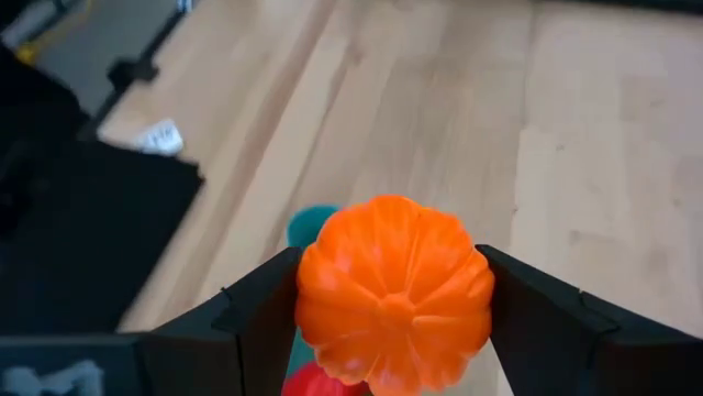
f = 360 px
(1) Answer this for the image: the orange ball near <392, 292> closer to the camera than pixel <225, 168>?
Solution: yes
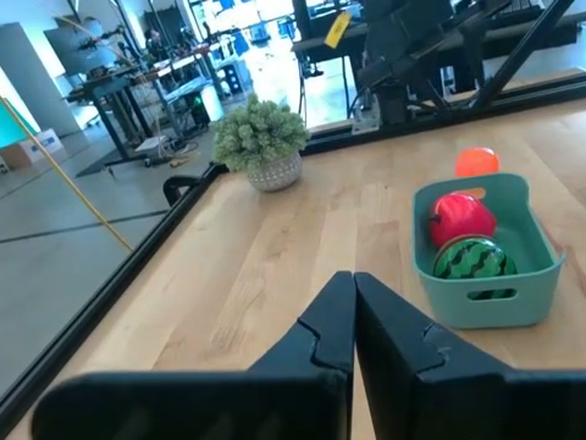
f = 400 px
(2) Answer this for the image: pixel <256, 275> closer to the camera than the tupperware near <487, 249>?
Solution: no
